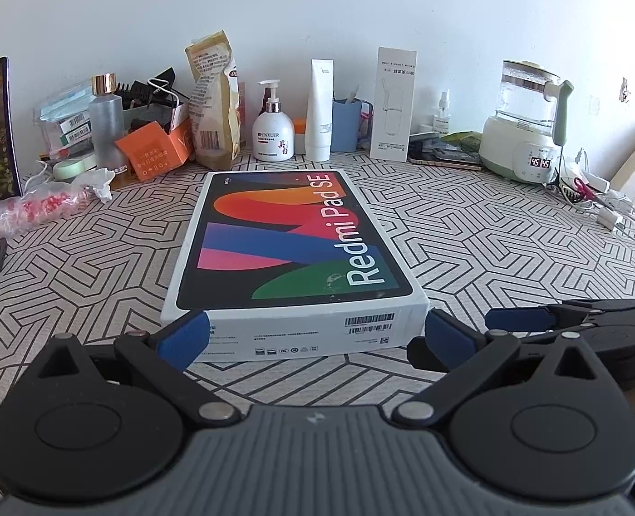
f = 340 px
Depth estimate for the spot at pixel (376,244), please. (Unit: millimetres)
277 millimetres
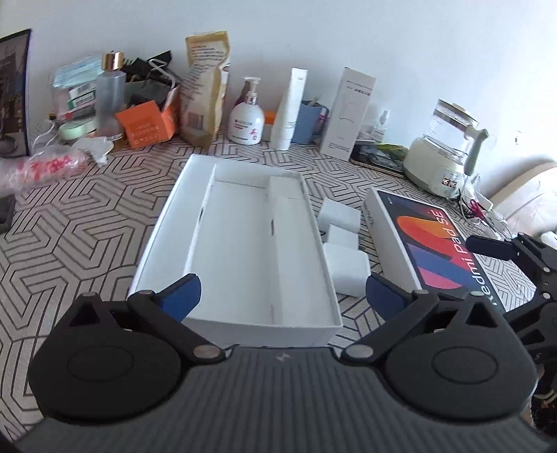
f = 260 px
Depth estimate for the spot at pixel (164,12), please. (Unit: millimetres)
427 millimetres
